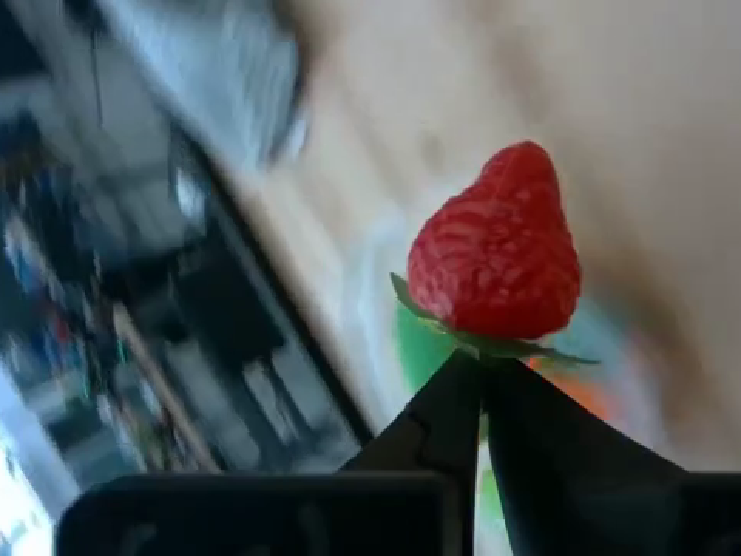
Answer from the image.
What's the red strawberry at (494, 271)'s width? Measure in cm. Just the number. 3.3
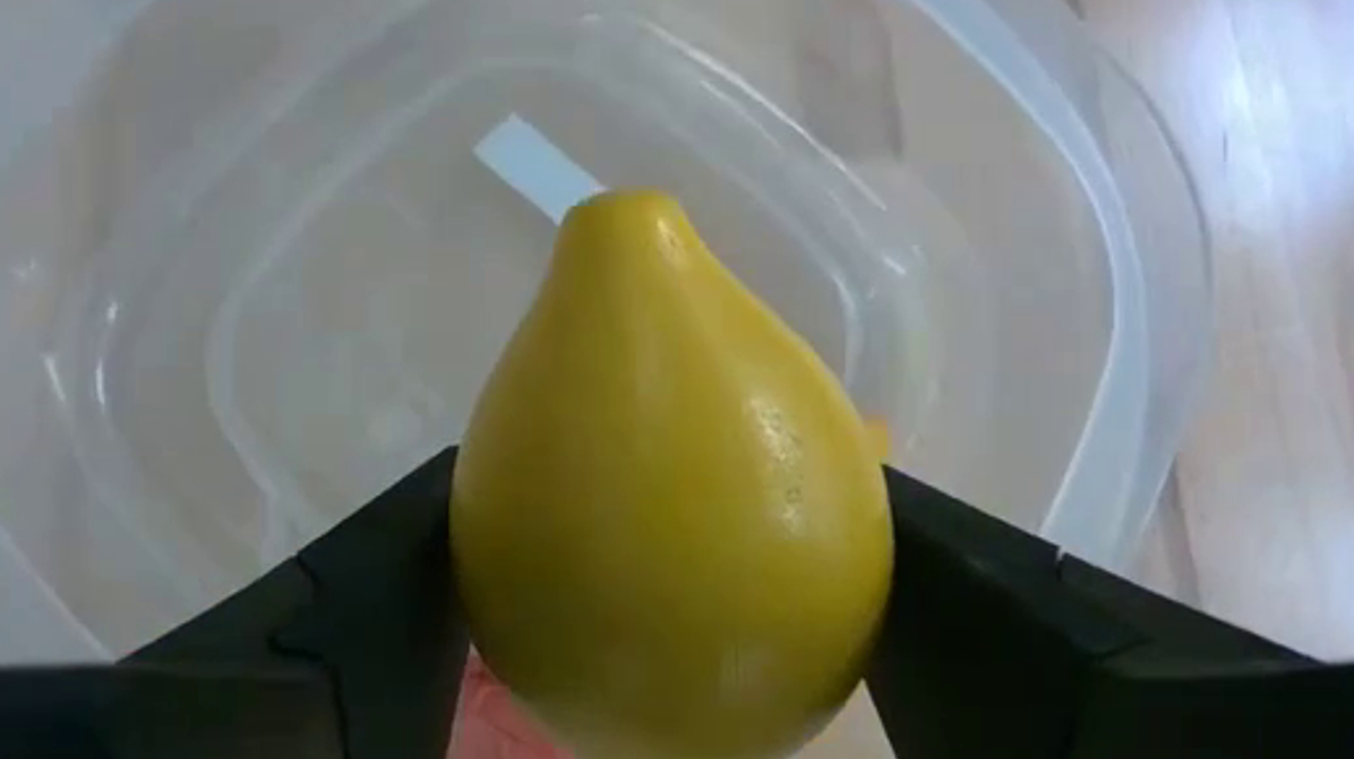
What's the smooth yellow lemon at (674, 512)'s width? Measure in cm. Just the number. 4.6
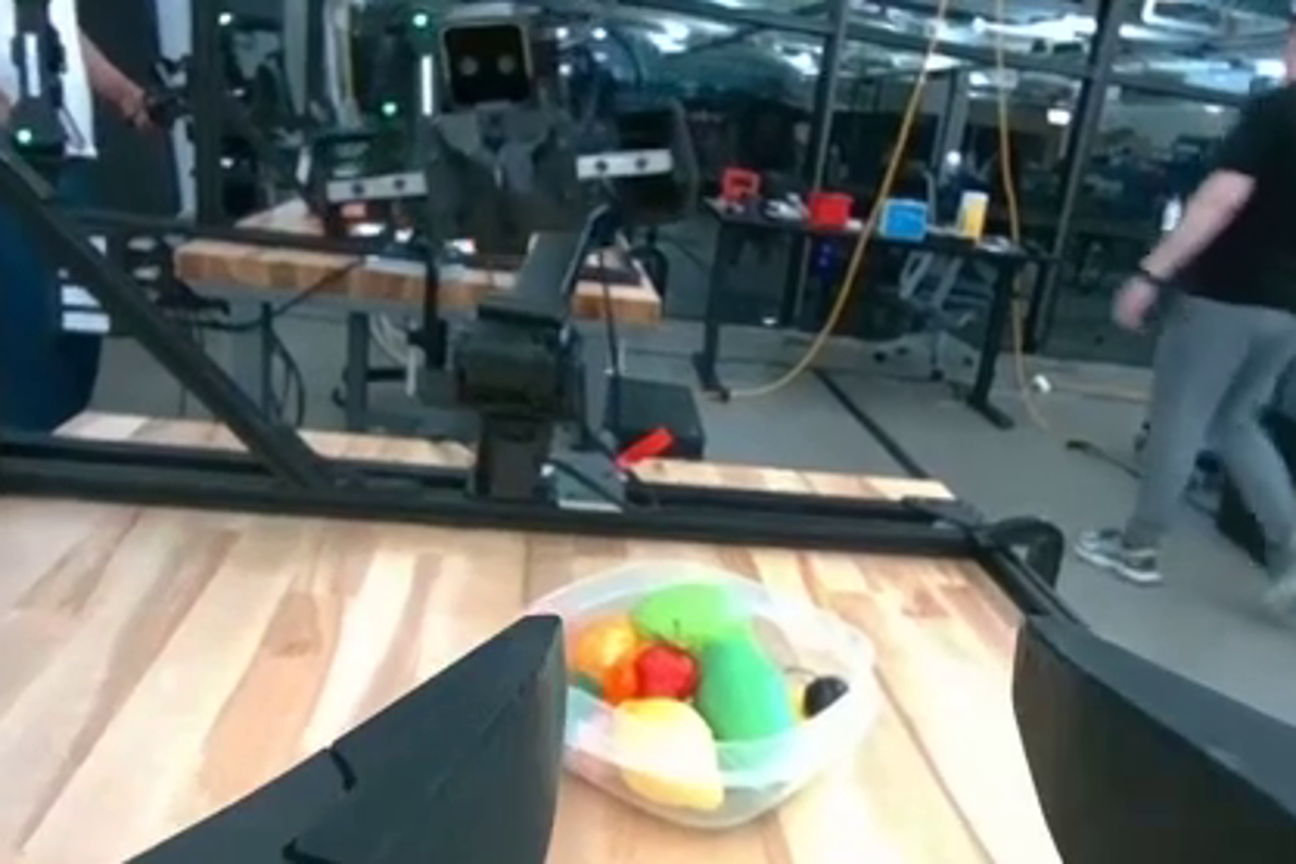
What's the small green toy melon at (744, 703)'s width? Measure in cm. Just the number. 4.2
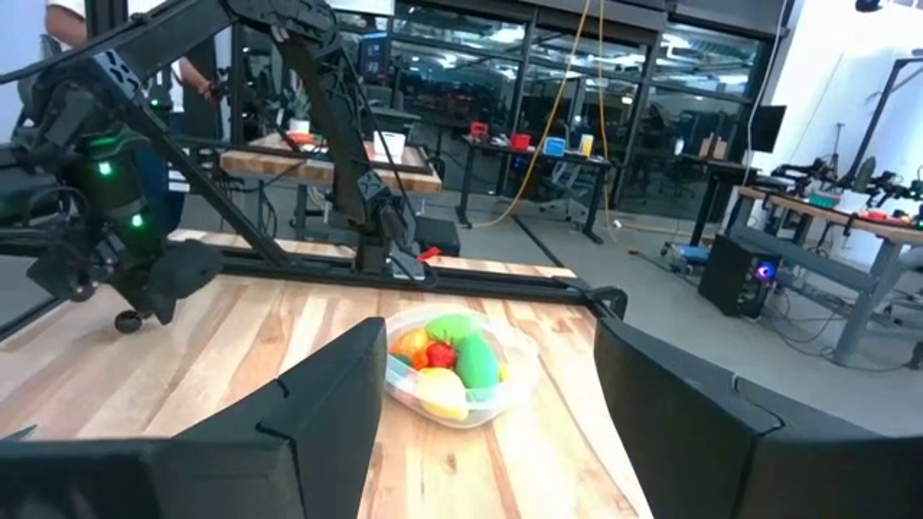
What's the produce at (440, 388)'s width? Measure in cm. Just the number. 4.5
